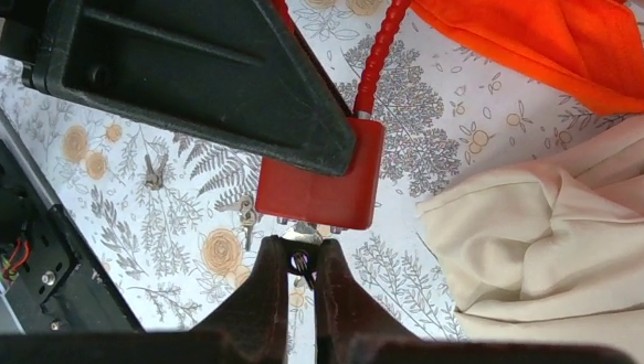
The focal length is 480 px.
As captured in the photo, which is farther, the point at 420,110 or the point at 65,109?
the point at 65,109

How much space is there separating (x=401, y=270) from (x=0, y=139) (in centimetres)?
47.9

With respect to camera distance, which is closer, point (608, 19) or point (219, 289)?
point (608, 19)

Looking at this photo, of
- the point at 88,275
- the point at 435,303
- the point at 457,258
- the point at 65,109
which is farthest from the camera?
the point at 65,109

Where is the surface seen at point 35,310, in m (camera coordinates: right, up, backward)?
(-0.302, -0.136, -0.490)

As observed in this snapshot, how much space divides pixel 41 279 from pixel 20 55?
17.41 inches

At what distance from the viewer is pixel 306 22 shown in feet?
1.293

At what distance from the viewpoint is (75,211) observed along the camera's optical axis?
0.484 m

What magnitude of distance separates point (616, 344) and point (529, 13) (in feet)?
0.670

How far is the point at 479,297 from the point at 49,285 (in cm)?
42.2

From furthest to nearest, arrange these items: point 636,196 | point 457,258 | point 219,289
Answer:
point 219,289
point 457,258
point 636,196

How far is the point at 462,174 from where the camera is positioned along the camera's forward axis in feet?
1.103

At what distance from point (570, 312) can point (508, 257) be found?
1.62 inches

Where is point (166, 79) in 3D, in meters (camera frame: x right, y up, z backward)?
(-0.044, 0.029, -0.133)

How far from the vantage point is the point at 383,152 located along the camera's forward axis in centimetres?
36.0

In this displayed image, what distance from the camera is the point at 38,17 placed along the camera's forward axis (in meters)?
0.126

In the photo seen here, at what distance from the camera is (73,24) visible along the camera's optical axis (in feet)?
0.397

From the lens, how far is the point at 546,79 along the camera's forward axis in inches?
11.63

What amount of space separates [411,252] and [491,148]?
3.58 inches

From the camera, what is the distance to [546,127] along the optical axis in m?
0.317

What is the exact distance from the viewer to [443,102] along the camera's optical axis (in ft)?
1.132

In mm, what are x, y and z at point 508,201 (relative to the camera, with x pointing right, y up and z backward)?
(101, -11, -262)

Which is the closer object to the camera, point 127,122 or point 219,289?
point 219,289
